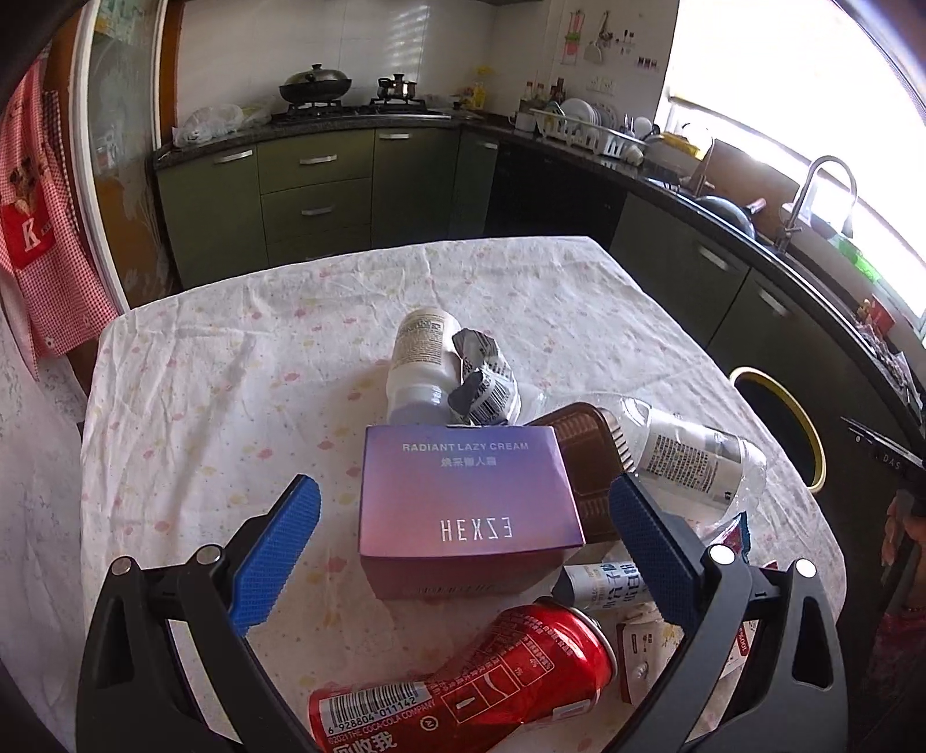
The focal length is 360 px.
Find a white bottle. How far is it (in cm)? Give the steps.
Position in the image: (422, 377)
Edge pixels: (391, 365), (460, 366)
Size in the image = √((460 - 391)² + (366 - 365)²) = 69 px
Physical size ≈ 4.3 cm
Distance from the camera = focal length · physical size / size in the image = 360 · 4.3 / 69 = 22.4 cm
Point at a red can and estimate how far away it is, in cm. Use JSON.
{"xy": [544, 660], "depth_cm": 8.9}
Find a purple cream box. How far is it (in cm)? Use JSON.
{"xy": [464, 511], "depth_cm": 11.6}
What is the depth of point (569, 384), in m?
0.280
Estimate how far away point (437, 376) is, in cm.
20.6
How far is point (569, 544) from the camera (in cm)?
11.1
